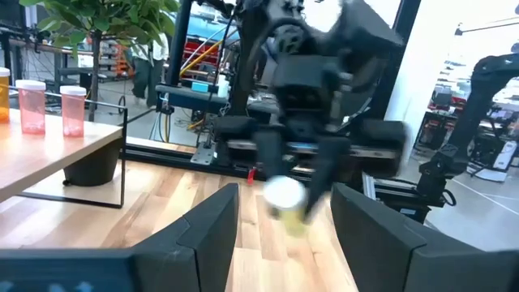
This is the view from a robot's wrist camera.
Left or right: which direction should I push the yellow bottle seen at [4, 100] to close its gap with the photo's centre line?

Right.

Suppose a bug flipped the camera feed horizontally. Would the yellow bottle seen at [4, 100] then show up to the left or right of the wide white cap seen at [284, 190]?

Right.

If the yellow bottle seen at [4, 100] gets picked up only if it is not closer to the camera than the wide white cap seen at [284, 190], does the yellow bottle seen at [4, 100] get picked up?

Yes.

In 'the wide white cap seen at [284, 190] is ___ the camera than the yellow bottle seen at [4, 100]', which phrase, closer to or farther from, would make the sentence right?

Closer to.

